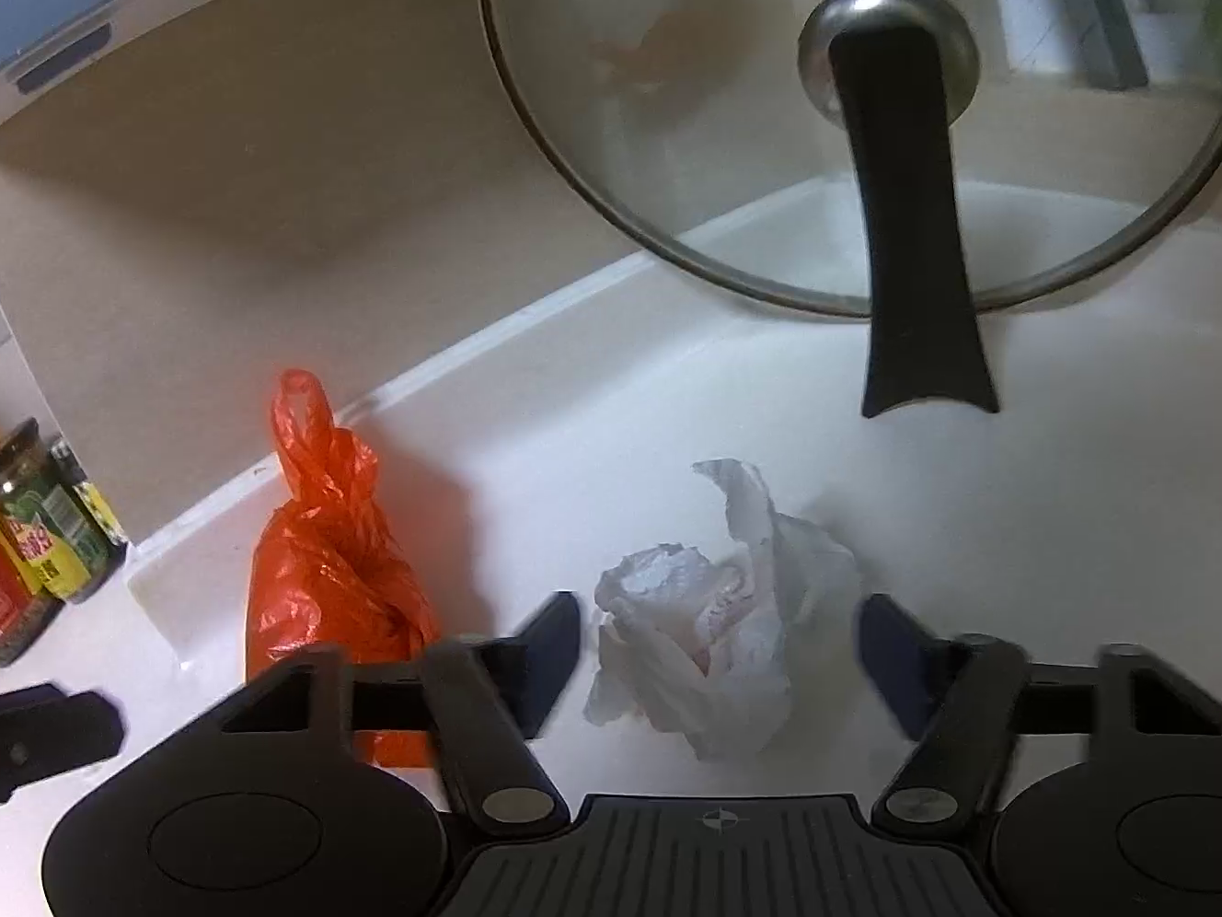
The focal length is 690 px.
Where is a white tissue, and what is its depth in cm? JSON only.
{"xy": [672, 596], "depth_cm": 15.2}
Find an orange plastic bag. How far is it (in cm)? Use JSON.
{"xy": [329, 575], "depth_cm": 19.3}
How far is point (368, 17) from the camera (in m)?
0.239
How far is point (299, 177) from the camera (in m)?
0.246
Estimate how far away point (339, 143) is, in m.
0.253
